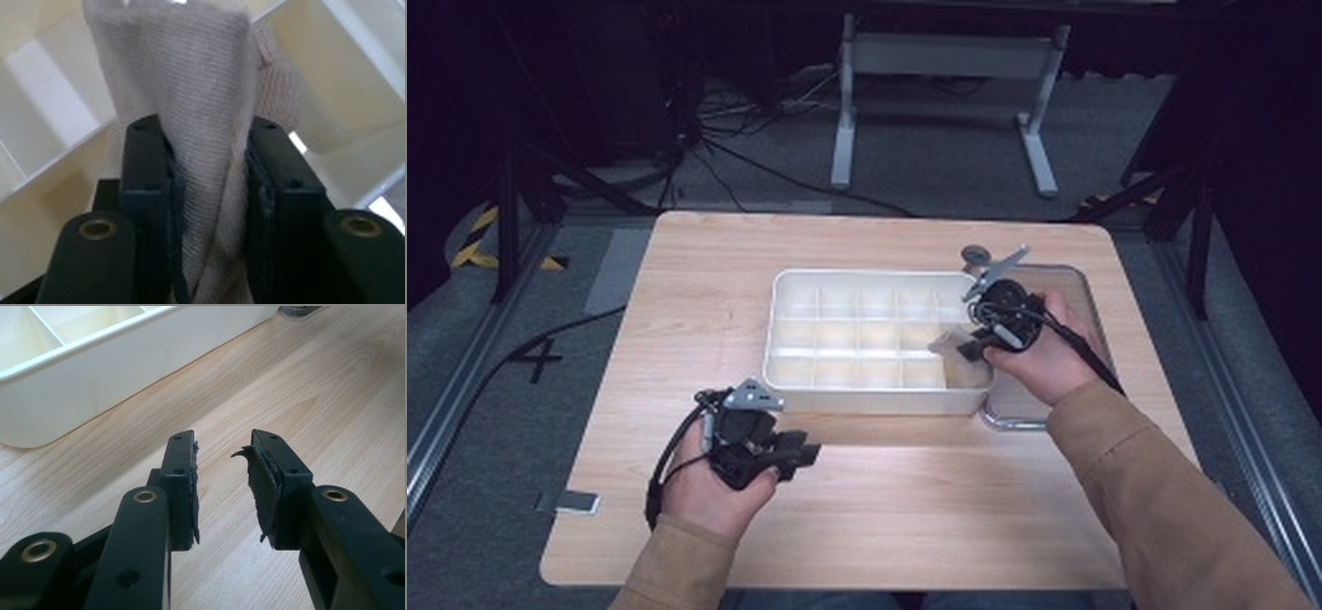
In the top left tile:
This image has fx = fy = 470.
farther from camera: the cloth at (189, 88) or the point at (52, 24)? Answer in a sentence.
=> In this photo, of the cloth at (189, 88) and the point at (52, 24), the more distant one is the point at (52, 24).
In this picture, how far from the camera is the point at (133, 163)? Answer in a sentence.
=> Along the camera's viewing axis, the point at (133, 163) is 8.2 cm out.
So how far away from us is the point at (277, 249) in this picture? Answer in a sentence.
=> The point at (277, 249) lies at roughly 7.9 cm from the camera.
Give me the range from the camera to the point at (243, 225). Answer in a sentence.
=> Relative to the camera, the point at (243, 225) sits at a depth of 9.1 cm.
Please identify which of the point at (108, 232) and the point at (3, 13) is nearest the camera. Answer in a sentence.
=> Between the point at (108, 232) and the point at (3, 13), the one closer to the camera is the point at (108, 232).
Find the distance between the point at (318, 249) and the cloth at (189, 88). Answer in a sentence.
=> The Euclidean distance from the point at (318, 249) to the cloth at (189, 88) measures 3.6 cm.
How far apart, point to point, are the point at (108, 232) and the point at (243, 225)? Answer in a sentence.
=> The distance from the point at (108, 232) to the point at (243, 225) is 3.1 cm.
distance from camera to the point at (318, 249)? Answer in a sentence.
=> The distance from the camera to the point at (318, 249) is 7.6 cm.
